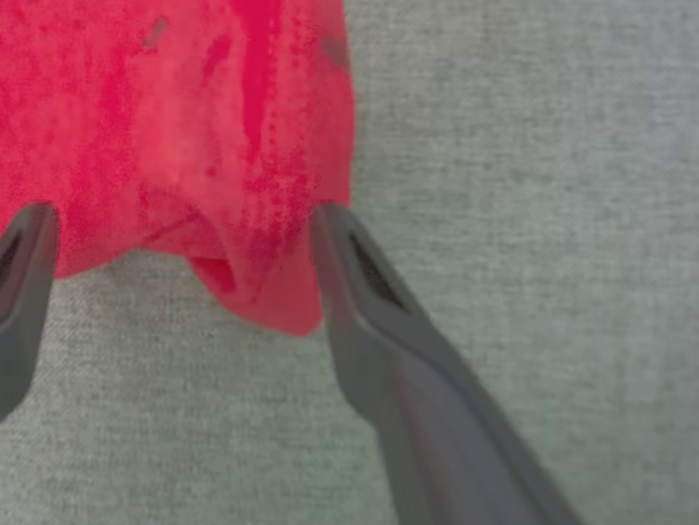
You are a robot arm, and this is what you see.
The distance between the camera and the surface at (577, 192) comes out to 14.4 centimetres.
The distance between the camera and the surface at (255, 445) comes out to 13.8 centimetres.
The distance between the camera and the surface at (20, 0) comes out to 11.7 centimetres.
